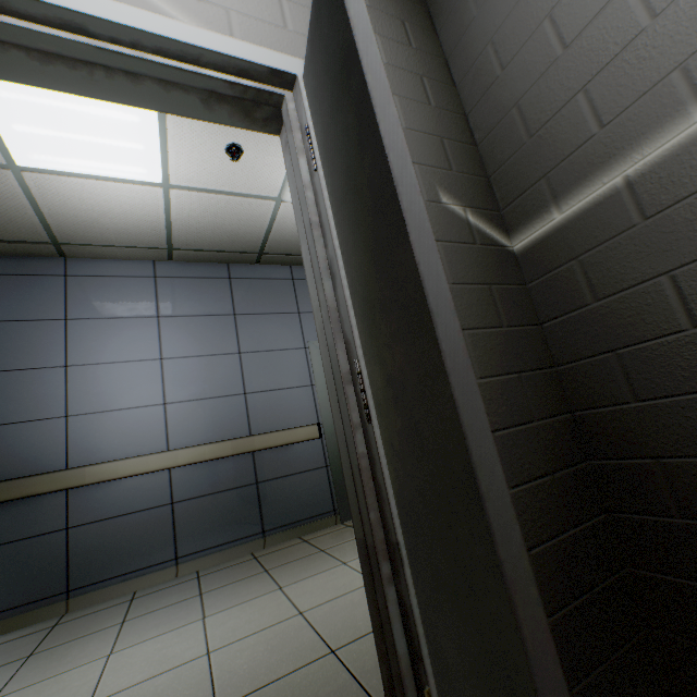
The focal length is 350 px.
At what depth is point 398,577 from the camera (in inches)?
32.6

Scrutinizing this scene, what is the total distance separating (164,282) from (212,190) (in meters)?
1.37

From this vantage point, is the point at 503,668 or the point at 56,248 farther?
the point at 56,248

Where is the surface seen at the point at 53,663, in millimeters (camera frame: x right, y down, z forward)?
(-1717, 1838, 2031)

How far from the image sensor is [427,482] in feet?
2.20

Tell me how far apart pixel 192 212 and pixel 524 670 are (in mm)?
3840

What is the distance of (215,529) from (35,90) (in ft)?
12.1

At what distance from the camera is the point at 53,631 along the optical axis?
2.53 m

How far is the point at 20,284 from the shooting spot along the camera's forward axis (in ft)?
11.2

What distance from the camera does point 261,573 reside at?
2.84 meters

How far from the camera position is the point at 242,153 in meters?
2.83

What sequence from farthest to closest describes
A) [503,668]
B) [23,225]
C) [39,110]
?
[23,225], [39,110], [503,668]

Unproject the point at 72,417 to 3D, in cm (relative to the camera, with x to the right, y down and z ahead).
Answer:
(-259, 65, 327)

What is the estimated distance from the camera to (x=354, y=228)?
876mm

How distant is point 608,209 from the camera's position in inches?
43.2

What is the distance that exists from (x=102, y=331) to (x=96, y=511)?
67.8 inches

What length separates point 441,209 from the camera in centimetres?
129

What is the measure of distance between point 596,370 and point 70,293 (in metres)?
4.45

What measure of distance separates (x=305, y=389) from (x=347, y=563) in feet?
6.78

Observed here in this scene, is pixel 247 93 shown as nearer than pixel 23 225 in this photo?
Yes

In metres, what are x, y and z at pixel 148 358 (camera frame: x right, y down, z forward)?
(-2.11, 0.11, 3.69)

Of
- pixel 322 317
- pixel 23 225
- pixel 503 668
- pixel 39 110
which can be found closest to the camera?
pixel 503 668
